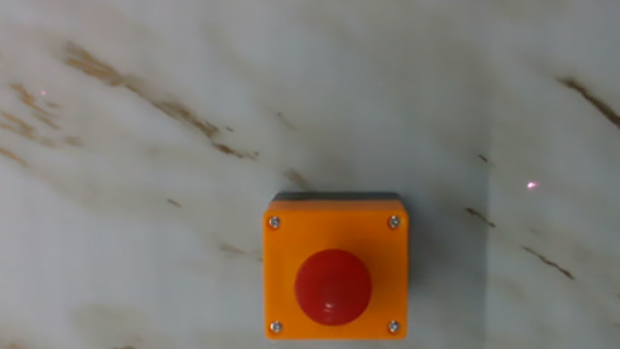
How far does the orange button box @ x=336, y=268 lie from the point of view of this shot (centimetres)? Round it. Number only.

34

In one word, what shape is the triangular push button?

Round

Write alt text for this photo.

A box with a red push button and four corner screws sits on a pale surface with brown veins.

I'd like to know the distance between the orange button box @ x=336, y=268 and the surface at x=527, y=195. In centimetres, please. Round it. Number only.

15

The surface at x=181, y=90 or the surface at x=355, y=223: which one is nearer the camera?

surface at x=355, y=223

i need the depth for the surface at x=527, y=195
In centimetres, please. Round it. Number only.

41

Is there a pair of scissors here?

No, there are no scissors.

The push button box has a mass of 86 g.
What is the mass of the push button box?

86 g

